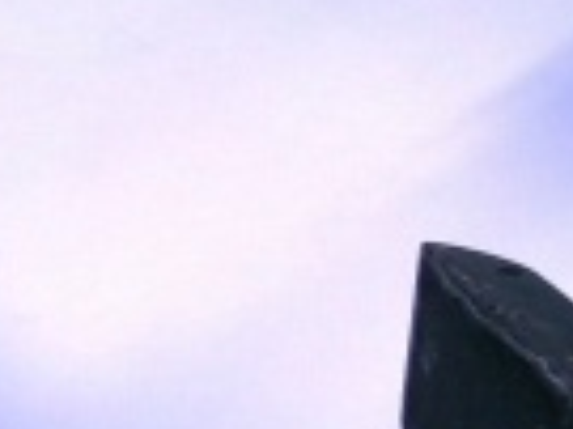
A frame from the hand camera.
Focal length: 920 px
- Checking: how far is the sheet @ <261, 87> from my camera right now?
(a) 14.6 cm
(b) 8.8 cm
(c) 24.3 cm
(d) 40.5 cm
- d
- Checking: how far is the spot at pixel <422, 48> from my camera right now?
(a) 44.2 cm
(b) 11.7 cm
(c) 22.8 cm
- a
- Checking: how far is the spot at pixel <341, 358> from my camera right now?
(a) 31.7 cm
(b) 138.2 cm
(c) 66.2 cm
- a
